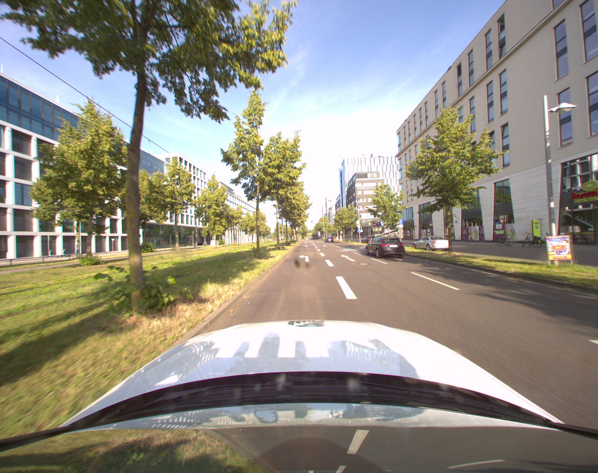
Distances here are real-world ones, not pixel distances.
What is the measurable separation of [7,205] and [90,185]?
2776 centimetres

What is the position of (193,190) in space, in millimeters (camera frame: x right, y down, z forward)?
(-12602, -5049, 25721)

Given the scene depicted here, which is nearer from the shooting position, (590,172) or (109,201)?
(590,172)

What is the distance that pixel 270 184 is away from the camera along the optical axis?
13.0 metres

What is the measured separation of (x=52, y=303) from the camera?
5.62 meters

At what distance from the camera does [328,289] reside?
21.0ft

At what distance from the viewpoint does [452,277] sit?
7916mm

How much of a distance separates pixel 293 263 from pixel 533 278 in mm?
9697

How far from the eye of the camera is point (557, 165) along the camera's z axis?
19.3 m

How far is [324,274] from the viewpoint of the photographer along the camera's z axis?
9.02 meters

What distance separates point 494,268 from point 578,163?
73.8 feet

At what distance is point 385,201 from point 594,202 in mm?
15057

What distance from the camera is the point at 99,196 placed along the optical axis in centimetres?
1595

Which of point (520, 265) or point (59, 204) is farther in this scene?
point (59, 204)

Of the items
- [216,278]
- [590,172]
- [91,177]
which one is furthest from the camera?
[590,172]

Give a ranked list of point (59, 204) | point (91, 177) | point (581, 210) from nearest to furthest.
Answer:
point (91, 177)
point (581, 210)
point (59, 204)

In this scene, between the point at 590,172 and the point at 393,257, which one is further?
the point at 590,172

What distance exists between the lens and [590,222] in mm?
17558

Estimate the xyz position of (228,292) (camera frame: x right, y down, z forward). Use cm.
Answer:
(-189, 142, 564)

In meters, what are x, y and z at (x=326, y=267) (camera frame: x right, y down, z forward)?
(1.13, 1.54, 10.80)

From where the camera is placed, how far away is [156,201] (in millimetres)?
22887

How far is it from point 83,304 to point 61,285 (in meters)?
4.03

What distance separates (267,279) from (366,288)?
3.54 meters
